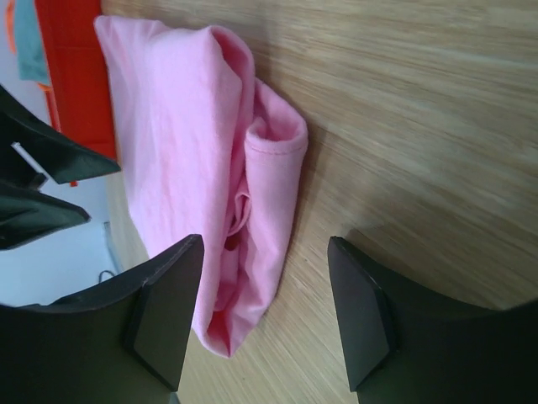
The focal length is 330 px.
TCP to the pink cloth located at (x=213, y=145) along tool axis - 1.6 inches.
side offset from the fingertips to the pink cloth - Left: 1.0 inches.
